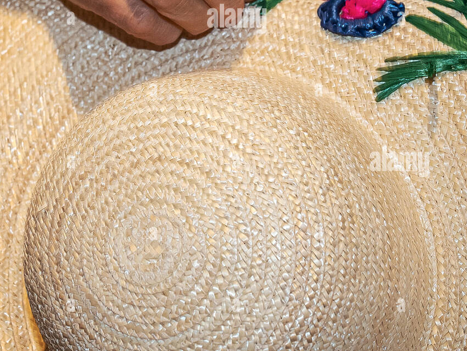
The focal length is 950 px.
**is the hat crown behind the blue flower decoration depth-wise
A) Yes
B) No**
B

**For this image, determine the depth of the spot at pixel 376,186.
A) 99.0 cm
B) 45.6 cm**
B

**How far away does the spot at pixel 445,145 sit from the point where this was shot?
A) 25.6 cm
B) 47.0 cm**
B

